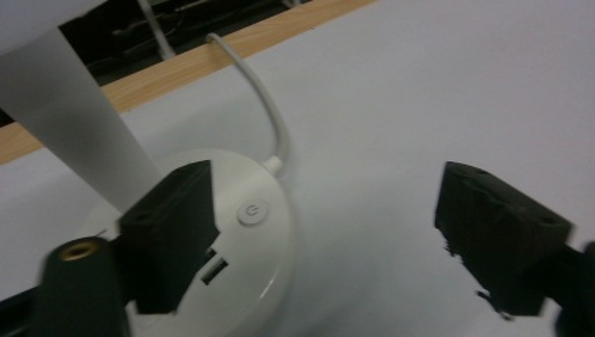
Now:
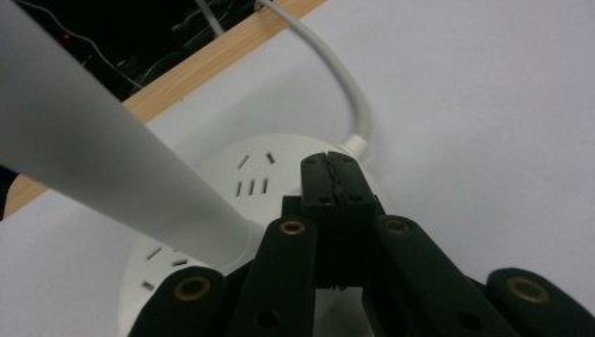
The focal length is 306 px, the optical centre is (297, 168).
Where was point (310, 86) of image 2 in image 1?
[246, 115]
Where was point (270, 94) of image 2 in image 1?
[211, 117]
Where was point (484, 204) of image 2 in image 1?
[357, 213]
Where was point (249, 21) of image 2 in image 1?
[199, 51]
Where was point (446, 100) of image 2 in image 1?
[344, 139]
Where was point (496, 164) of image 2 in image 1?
[368, 187]
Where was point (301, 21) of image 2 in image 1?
[245, 61]
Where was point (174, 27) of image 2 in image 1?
[115, 32]
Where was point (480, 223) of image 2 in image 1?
[352, 225]
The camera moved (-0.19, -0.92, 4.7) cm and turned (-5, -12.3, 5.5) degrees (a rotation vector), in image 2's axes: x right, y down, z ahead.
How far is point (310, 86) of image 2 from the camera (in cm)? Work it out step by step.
Match in image 1: (246, 115)
Lens distortion: small
Corrected for the turn = (246, 115) rotated by (5, 12.3, -5.5) degrees = (306, 90)
Parallax in x = 306 - 310 = -4 px, too small to triangulate
Estimated depth ~ 20.3 cm
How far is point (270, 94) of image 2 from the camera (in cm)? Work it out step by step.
Match in image 1: (211, 117)
Lens distortion: small
Corrected for the turn = (211, 117) rotated by (5, 12.3, -5.5) degrees = (272, 97)
Parallax in y = 97 - 94 = 3 px, too small to triangulate
Estimated depth ~ 21.3 cm
